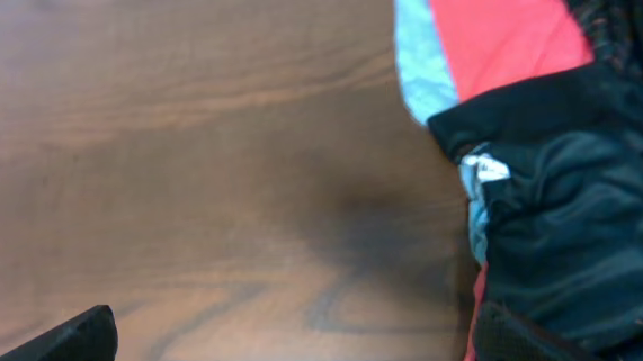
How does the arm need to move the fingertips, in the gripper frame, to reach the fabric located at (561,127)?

Right by 21 centimeters, up by 1 centimeter, forward by 21 centimeters.

